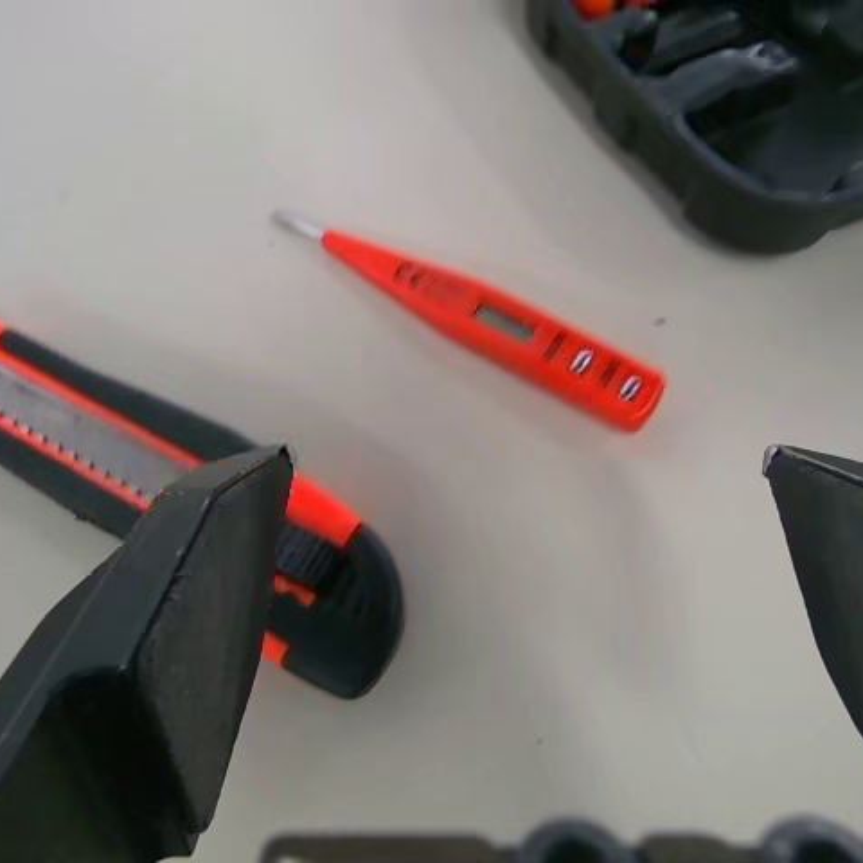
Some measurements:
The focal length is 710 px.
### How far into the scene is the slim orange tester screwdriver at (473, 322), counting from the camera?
roughly 18.5cm

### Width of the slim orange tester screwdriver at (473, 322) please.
roughly 1.7cm

